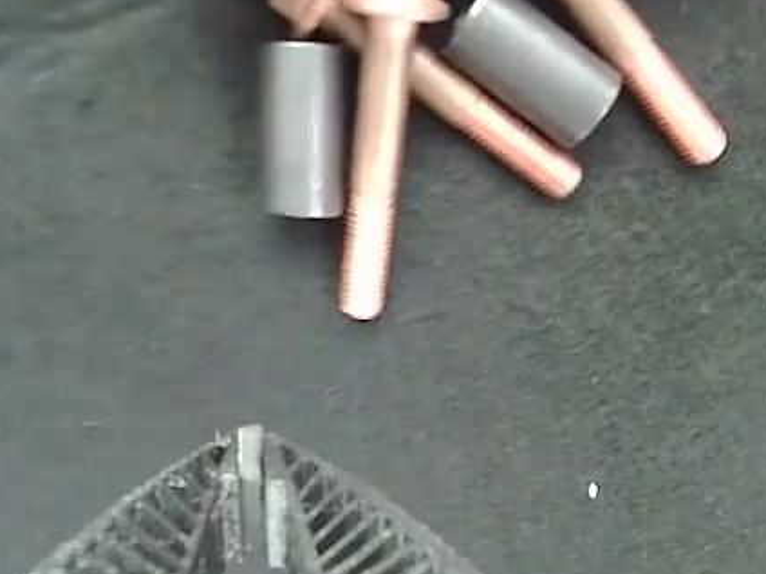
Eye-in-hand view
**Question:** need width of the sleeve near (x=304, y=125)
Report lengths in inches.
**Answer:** 0.7 in

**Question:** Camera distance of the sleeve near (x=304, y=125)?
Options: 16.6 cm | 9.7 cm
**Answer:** 16.6 cm

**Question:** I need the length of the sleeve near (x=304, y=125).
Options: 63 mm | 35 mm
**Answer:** 35 mm

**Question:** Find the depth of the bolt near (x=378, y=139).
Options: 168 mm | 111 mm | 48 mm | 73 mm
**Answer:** 168 mm

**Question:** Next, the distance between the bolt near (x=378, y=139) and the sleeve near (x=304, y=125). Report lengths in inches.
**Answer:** 0.6 in

